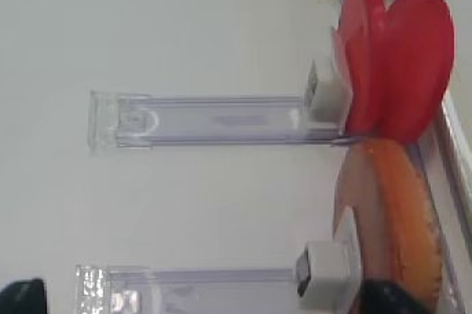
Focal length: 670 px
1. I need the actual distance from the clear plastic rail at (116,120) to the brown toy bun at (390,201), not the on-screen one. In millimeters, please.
192 mm
